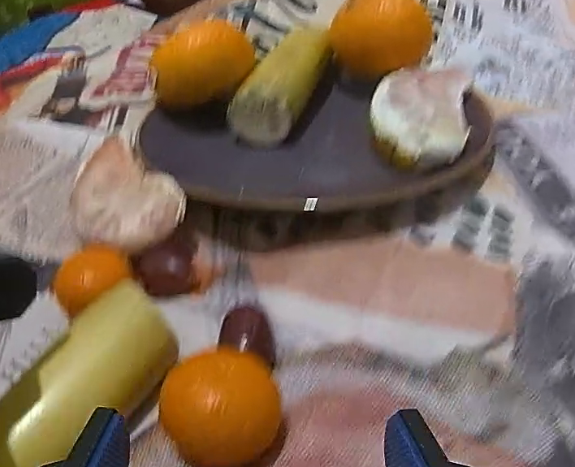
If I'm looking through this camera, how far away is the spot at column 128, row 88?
338 millimetres
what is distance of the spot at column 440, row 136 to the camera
223 millimetres
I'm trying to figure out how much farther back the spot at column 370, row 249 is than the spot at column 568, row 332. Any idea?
39 millimetres
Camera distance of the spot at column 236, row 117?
265 millimetres
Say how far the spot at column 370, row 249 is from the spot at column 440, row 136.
67 millimetres
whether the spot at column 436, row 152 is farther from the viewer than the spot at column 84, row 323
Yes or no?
yes
